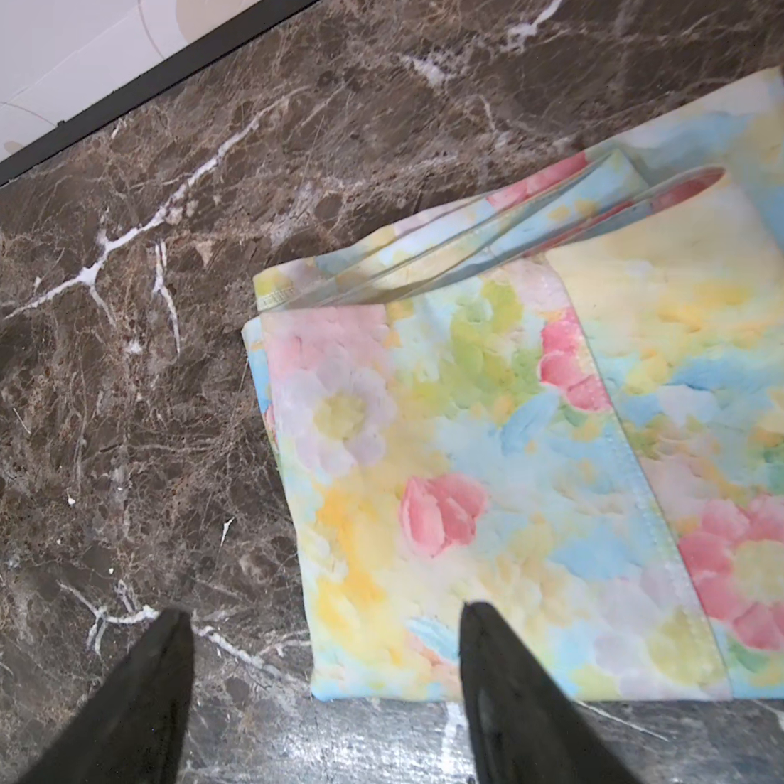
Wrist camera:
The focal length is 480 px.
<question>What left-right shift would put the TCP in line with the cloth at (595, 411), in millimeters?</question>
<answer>About 103 mm right, I think.</answer>
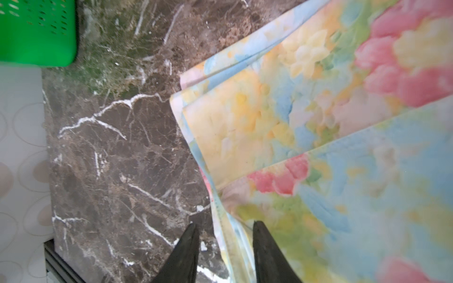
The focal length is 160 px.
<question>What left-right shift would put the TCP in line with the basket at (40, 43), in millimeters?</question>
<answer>About 256 mm left, I think.</answer>
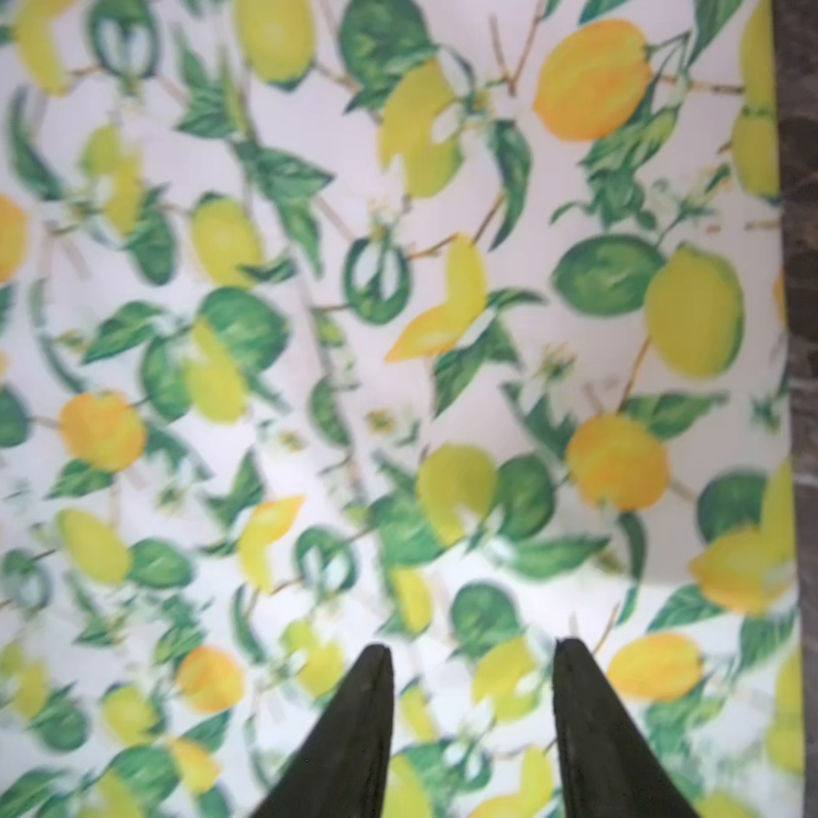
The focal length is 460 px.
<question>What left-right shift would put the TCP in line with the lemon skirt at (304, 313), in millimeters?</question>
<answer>About 43 mm left, I think.</answer>
